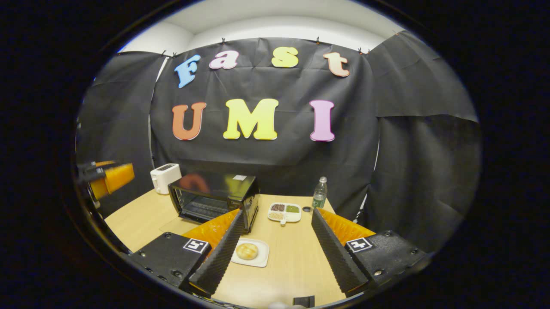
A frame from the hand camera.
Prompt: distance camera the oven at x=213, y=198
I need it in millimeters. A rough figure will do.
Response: Somewhere near 440 millimetres.

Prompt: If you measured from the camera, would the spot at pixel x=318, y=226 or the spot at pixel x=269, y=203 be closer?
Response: The spot at pixel x=318, y=226 is closer to the camera.

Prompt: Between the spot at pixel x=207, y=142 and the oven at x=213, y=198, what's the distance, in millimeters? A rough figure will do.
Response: 532 millimetres or so.

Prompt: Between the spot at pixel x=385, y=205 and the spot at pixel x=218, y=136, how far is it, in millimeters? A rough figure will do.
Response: Somewhere around 1236 millimetres.

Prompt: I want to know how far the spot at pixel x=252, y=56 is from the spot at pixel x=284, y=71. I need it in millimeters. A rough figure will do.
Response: roughly 281 millimetres

